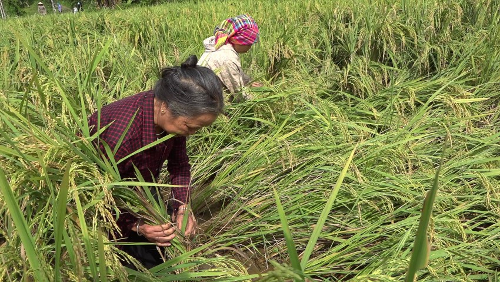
Q1. Checking: how far is the red plaid shirt seen at (139, 141) from my camera right now, in feet? Number only.
A1. 5.5

Q2. What distance separates the red plaid shirt seen at (139, 141) from the long green leaf seen at (325, 212), in feet? Number only.
A2. 2.4

Q3. Tell me how far into the scene the dark trousers sits, measured from the camera. (in feet) Number only.
A3. 5.9

